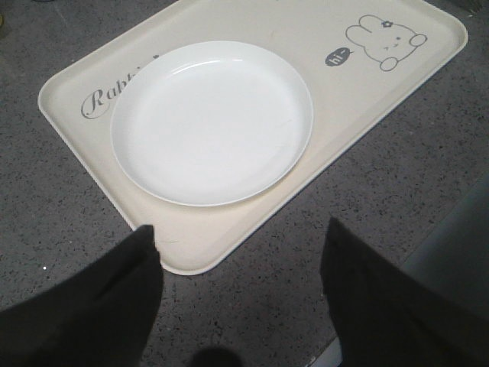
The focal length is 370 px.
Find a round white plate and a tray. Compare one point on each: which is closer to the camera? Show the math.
Round white plate: pixel (211, 125), depth: about 35.4 cm
Tray: pixel (335, 41), depth: about 39.8 cm
Depths: 35.4 < 39.8
Answer: round white plate
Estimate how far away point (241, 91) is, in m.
0.372
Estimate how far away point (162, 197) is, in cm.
31.0
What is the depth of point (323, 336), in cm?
26.0
